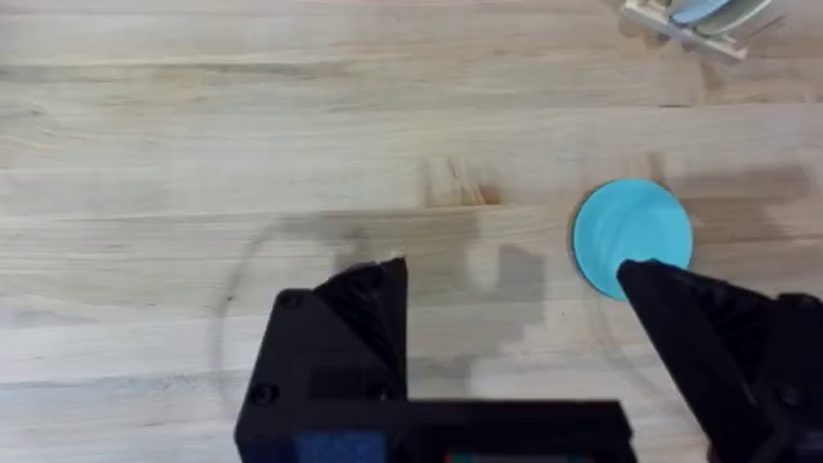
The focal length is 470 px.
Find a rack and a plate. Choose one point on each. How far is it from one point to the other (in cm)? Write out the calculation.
Rack: at (696, 23), depth ≈ 42.6 cm
Plate: at (632, 238), depth ≈ 44.3 cm
Offset across the image ≈ 20.2 cm
Depth offset = 44.3 - 42.6 = 1.7 cm
Straight-line distance = √(offset across the image² + depth offset²) = √(20.2² + 1.7²) = 20.3 cm
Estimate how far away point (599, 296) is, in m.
0.44
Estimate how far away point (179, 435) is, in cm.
40.9
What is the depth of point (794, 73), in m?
0.47
